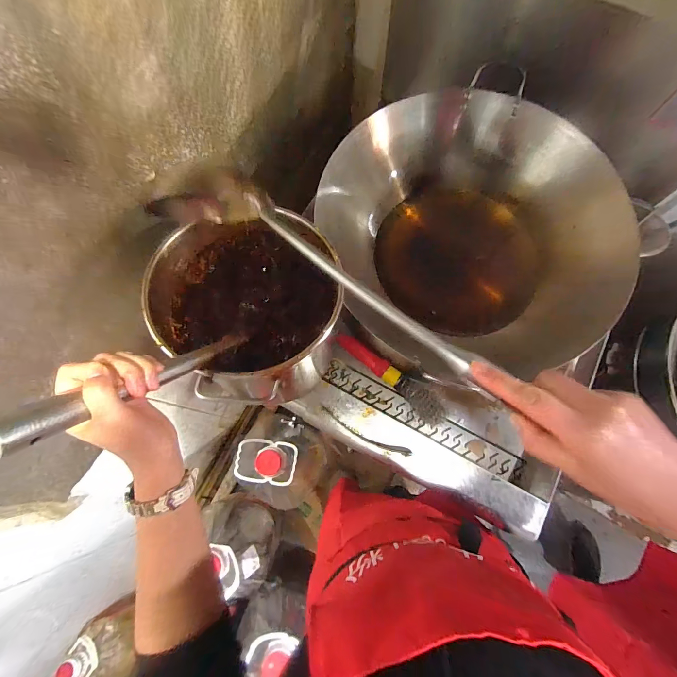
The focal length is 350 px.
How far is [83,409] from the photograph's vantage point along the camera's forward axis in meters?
0.270

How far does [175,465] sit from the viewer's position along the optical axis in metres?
0.329

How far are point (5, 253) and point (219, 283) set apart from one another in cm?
23.7

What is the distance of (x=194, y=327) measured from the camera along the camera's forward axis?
516 mm

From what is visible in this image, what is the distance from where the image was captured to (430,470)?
63.9 cm

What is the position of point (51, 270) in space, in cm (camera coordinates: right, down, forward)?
(-36.5, -8.5, 44.7)

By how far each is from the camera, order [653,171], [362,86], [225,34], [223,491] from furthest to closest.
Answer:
[223,491]
[362,86]
[653,171]
[225,34]

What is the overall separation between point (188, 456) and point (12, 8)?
42.12 inches

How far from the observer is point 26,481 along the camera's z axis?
563mm

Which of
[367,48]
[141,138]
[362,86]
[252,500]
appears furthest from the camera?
[252,500]

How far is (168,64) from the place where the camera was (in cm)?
46.1

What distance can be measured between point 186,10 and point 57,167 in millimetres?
263

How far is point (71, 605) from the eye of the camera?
0.862m

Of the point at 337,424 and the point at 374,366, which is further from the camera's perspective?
the point at 374,366

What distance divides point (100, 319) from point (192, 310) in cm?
16.2

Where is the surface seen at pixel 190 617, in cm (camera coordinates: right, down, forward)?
(-14.5, 27.6, 33.9)

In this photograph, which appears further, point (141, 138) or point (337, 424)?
point (337, 424)

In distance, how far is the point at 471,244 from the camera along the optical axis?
0.702 metres

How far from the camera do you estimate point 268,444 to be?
101.4cm

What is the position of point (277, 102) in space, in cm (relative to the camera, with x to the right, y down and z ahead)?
(-12.6, -48.4, 72.4)

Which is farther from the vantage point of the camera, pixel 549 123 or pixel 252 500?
pixel 252 500

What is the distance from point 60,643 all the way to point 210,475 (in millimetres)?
570

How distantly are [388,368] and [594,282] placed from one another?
0.398 m
